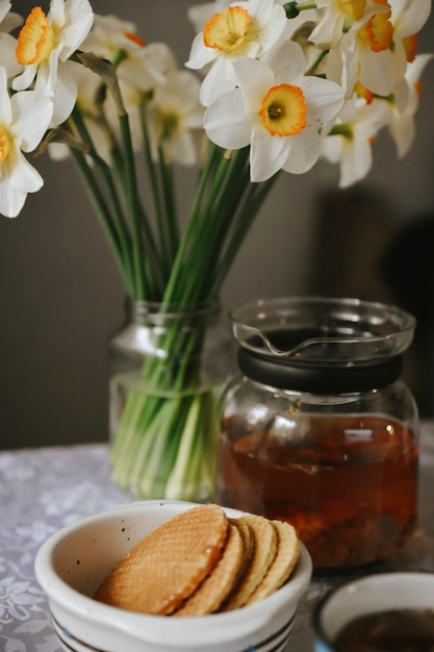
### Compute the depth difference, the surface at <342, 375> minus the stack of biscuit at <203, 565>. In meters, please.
0.125 meters

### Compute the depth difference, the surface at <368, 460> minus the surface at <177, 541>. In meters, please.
0.108 meters

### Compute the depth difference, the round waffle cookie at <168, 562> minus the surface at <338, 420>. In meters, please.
-0.129 meters

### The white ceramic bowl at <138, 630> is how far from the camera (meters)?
0.601 meters

